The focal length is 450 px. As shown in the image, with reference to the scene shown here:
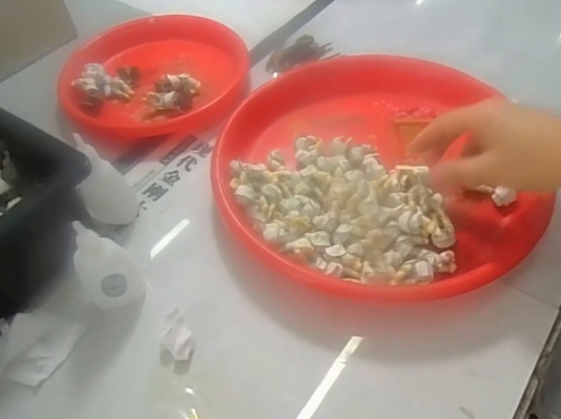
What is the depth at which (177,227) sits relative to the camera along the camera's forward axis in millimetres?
423

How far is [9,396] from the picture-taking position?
324 millimetres

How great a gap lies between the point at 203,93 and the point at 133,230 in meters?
0.203

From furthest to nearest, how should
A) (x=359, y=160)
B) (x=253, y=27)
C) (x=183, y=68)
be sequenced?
(x=253, y=27) → (x=183, y=68) → (x=359, y=160)

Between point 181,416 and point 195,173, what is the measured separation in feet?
0.772

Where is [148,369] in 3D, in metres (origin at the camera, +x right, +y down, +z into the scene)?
(-0.100, 0.122, 0.340)

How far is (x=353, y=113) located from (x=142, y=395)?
34.2 cm

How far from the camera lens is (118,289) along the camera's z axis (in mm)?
356

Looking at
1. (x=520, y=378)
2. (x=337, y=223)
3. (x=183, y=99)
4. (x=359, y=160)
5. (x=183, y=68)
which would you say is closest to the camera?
(x=520, y=378)

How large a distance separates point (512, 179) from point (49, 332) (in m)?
0.370

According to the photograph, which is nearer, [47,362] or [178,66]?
[47,362]

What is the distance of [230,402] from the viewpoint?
319 millimetres

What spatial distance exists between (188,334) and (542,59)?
496mm

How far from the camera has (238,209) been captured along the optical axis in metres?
0.396

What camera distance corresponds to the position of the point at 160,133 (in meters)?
0.493

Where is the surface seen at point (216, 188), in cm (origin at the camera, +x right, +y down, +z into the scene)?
(-5.6, -1.8, 39.9)

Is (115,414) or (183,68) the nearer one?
(115,414)

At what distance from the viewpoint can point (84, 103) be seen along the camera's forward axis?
1.688 feet

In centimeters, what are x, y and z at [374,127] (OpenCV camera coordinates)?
(10.0, -8.8, 48.5)

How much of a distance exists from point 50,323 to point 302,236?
0.713 ft

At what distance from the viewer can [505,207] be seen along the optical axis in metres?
0.401

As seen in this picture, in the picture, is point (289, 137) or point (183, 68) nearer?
point (289, 137)

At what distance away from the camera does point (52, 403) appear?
321 mm
